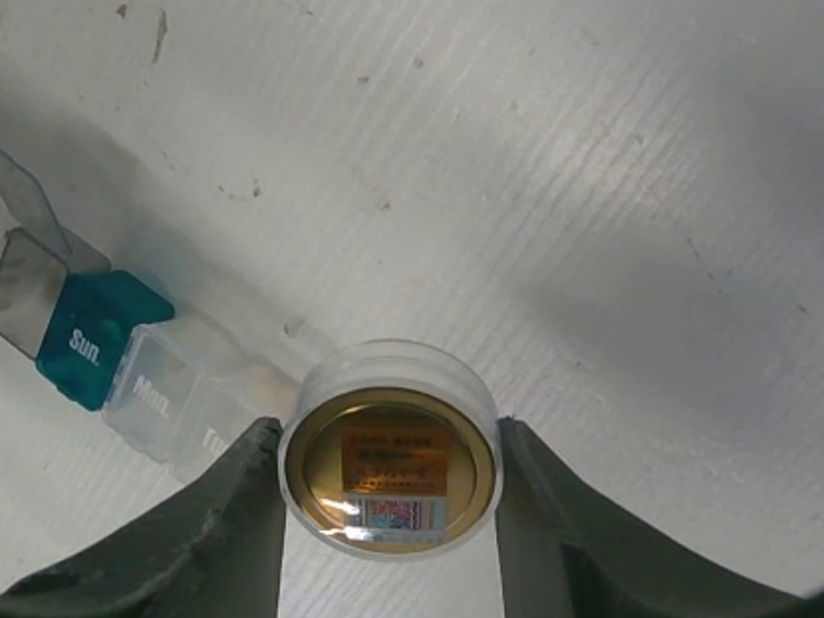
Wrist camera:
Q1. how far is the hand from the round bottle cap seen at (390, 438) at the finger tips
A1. The round bottle cap seen at (390, 438) is located 0.7 in from the end effector's fingertips.

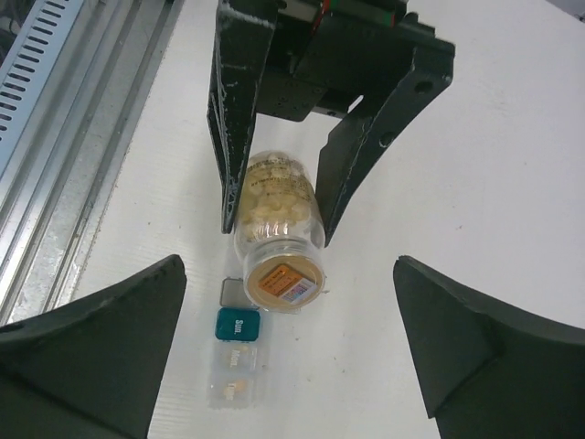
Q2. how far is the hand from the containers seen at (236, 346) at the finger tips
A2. The containers seen at (236, 346) is located 8.2 in from the end effector's fingertips.

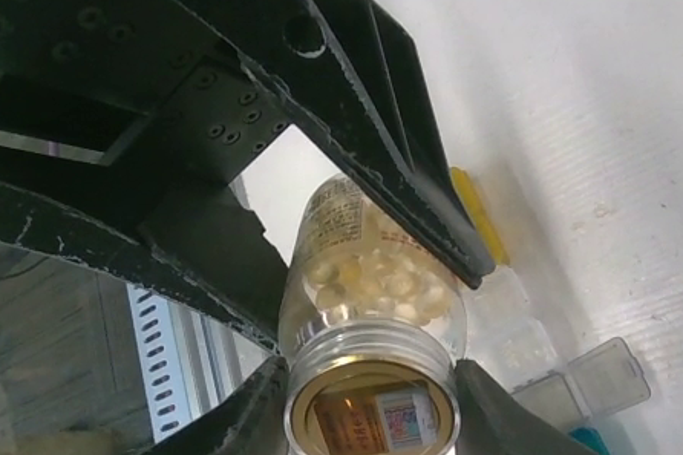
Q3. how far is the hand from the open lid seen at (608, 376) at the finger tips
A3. The open lid seen at (608, 376) is located 5.6 in from the end effector's fingertips.

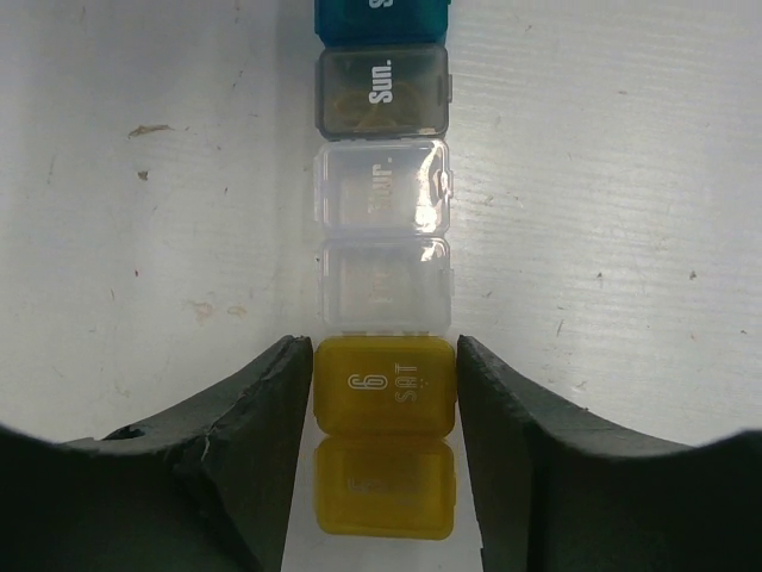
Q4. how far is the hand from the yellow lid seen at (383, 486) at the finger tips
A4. The yellow lid seen at (383, 486) is located 1.6 in from the end effector's fingertips.

